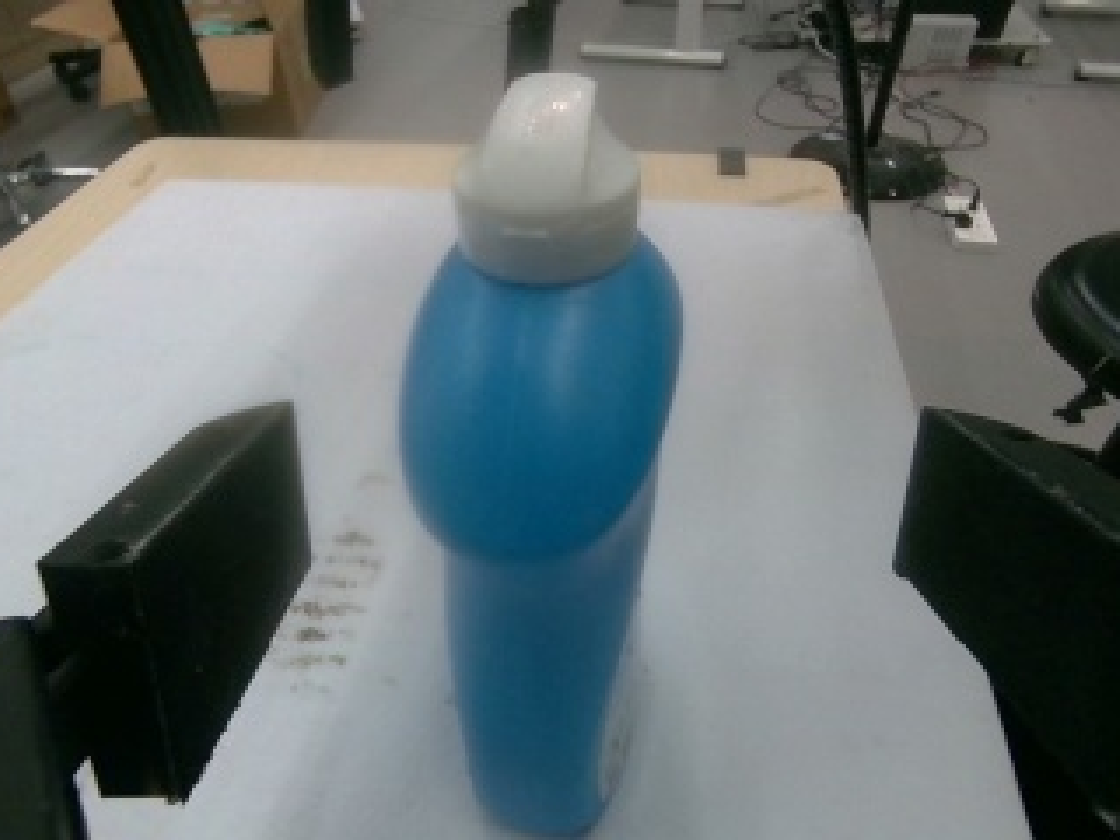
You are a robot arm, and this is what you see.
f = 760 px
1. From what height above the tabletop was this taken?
It's 24.8 centimeters up.
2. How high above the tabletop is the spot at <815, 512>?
Its height is 0.0 centimeters.
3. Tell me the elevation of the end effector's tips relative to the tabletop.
I'd estimate 16.5 centimeters.
